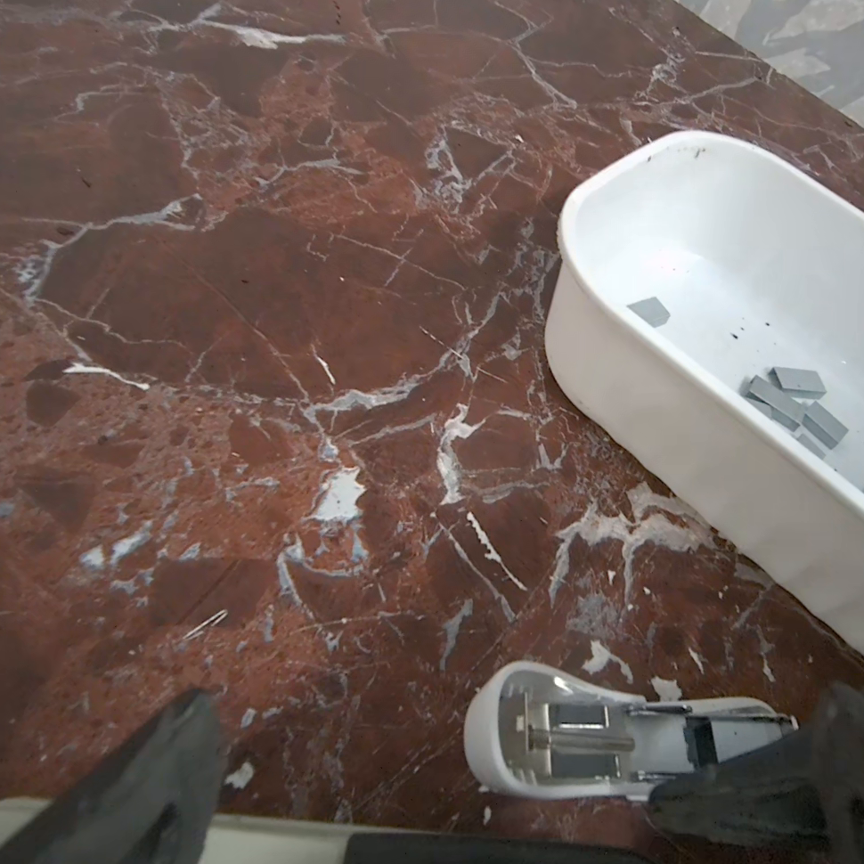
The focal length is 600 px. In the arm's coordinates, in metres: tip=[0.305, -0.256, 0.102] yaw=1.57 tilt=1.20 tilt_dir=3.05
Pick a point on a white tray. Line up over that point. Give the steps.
White tray: at (680, 420)
Going straight down, the gripper lands at: (432, 818)
Offset right in the picture ≈ 0.071 m
Offset up in the picture ≈ 0.102 m
Picture right, in the arm's axes = (cos(yaw), sin(yaw)) = (cos(1.57), sin(1.57)) = (0.001, 1.000)
Picture up, in the arm's axes = (-sin(yaw), cos(yaw)) = (-1.000, 0.001)
Move = offset right · picture right + offset up · picture up = 0.071 · (0.001, 1.000) + 0.102 · (-1.000, 0.001) = (-0.102, 0.071) m
New position = tip + move = (0.305, -0.256) + (-0.102, 0.071) = (0.203, -0.185) m
Length of the move = √((-0.102)² + 0.071²) = 0.124 m
Lined up before the move (within 0.02 m)? 0.124 ≥ 0.02, so no
